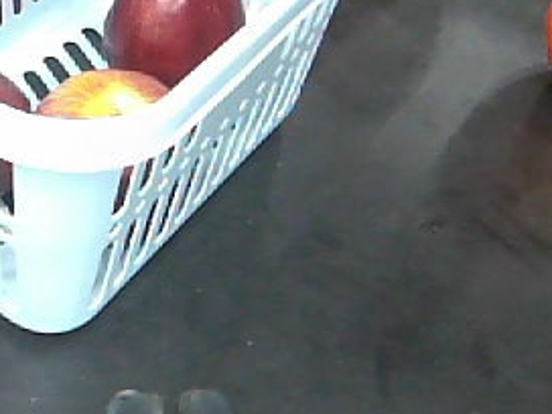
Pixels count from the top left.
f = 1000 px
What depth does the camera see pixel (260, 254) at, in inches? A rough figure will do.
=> 20 in
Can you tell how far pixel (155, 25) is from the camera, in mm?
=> 498 mm
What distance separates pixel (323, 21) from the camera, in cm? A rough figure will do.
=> 48 cm
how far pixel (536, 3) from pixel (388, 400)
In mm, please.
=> 357 mm
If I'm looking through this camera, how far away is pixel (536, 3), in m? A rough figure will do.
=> 0.71 m
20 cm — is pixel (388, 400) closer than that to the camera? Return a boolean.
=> False
